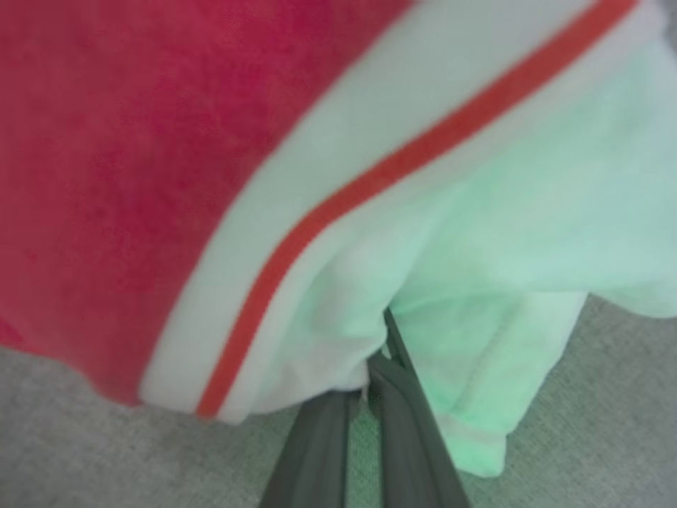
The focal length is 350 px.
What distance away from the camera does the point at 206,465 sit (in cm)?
9.2

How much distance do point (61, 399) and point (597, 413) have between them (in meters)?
0.151

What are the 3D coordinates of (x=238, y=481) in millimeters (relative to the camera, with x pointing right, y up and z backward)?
(-27, -61, -93)

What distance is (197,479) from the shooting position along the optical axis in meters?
0.093

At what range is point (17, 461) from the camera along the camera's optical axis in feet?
0.282

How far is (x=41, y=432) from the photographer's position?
8.6 cm

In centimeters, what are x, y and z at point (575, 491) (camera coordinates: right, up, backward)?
(7.6, -7.6, -10.5)

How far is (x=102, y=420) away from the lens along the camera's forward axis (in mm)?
88

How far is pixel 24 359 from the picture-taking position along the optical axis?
3.29 inches

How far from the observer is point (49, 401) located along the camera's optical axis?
86 mm

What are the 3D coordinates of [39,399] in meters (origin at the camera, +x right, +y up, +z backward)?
(-0.073, -0.036, -0.085)

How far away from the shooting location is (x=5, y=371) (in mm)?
83

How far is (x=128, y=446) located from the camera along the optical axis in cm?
9.0
